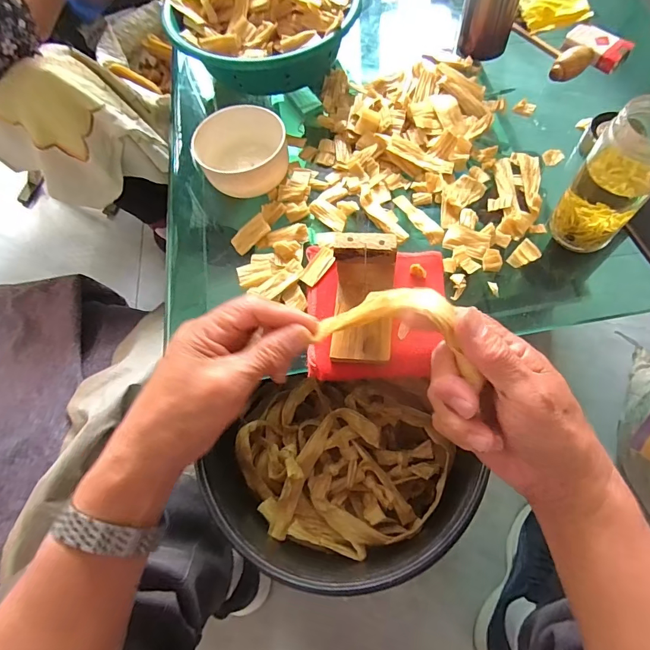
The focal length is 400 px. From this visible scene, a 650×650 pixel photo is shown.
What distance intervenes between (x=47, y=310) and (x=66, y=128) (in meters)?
0.342

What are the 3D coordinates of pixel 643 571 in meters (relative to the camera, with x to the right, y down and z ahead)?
(0.182, 0.140, 0.218)

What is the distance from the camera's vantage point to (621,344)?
797 millimetres

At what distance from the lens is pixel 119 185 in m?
0.726

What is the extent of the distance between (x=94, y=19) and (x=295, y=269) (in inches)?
35.63

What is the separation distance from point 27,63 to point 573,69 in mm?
765

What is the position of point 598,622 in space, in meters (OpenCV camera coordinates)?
(0.162, 0.174, 0.228)

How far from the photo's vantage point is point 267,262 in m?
0.470

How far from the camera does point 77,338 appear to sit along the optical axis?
28.19 inches

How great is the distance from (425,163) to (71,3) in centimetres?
87.9

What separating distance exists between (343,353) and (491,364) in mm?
198

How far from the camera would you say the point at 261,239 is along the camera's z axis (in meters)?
0.485

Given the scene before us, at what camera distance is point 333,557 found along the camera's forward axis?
50.7cm

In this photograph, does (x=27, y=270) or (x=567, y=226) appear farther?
(x=27, y=270)

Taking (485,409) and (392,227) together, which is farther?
(392,227)

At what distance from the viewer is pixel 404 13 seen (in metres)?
0.917

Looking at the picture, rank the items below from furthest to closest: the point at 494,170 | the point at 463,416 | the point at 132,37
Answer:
the point at 132,37, the point at 494,170, the point at 463,416

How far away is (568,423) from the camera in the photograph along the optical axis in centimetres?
22.1

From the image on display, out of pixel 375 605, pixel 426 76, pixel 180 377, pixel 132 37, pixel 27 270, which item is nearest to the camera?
pixel 180 377

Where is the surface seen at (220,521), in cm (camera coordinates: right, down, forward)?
(-10.2, 19.7, 42.2)

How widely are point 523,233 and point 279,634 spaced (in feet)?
2.401

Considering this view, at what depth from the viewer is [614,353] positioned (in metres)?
0.796

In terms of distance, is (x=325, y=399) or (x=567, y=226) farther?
(x=325, y=399)
